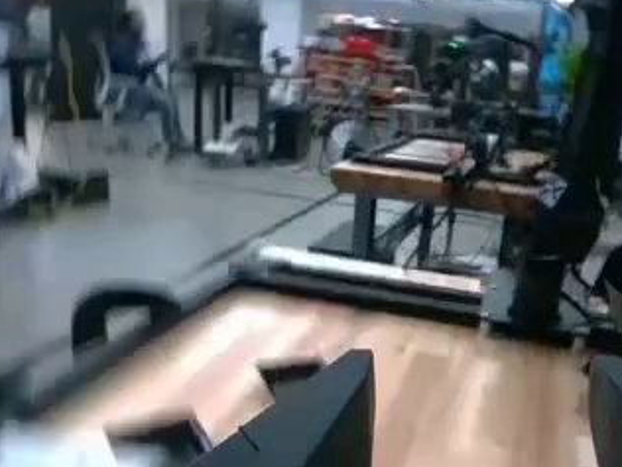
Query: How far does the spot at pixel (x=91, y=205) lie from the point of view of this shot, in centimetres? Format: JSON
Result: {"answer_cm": 457.2}
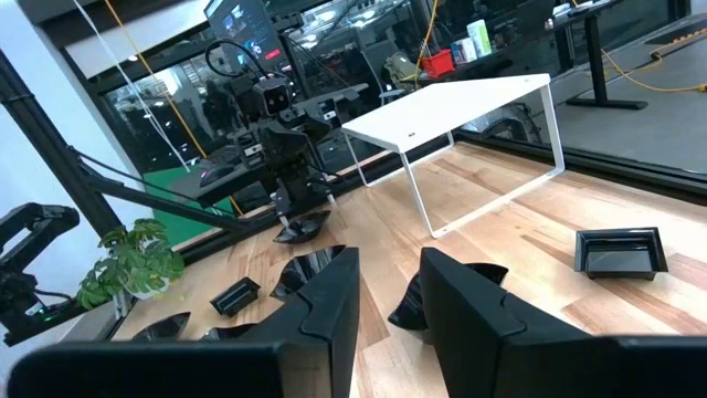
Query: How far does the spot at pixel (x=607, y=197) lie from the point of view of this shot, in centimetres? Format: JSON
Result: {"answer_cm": 40.7}
